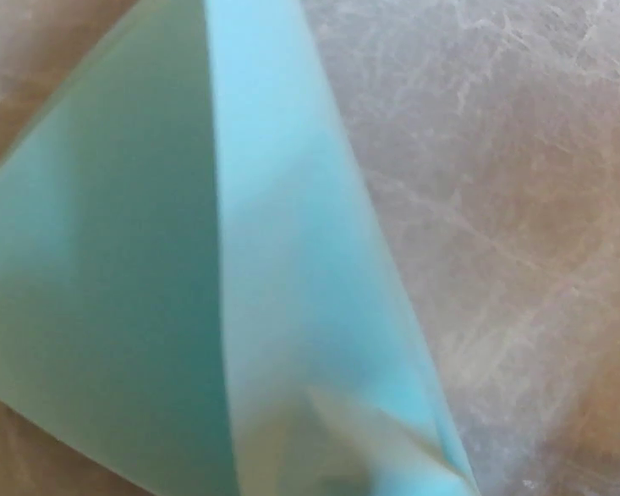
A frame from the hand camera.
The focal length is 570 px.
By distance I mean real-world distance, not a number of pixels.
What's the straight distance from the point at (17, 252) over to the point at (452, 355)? Best guess: 9.0 centimeters.
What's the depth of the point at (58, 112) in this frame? It's roughly 7.6 centimeters from the lens.
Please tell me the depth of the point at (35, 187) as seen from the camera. 7.2 centimeters.
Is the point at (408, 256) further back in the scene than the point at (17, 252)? yes
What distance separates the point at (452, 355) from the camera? Close to 12.1 centimeters.
